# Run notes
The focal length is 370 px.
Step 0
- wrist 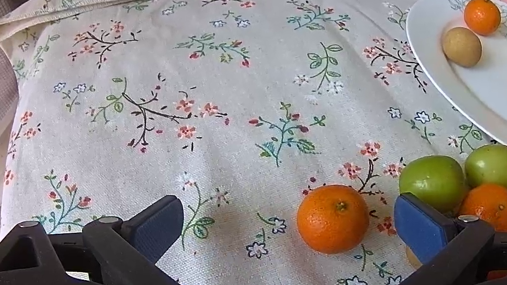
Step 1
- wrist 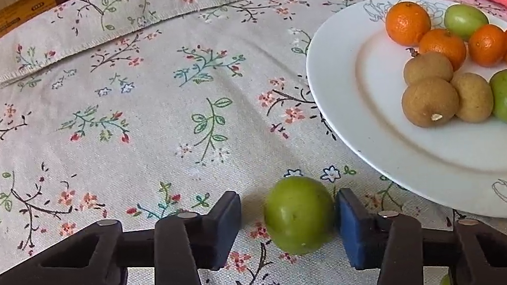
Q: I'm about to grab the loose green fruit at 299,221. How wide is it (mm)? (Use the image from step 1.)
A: 29 mm
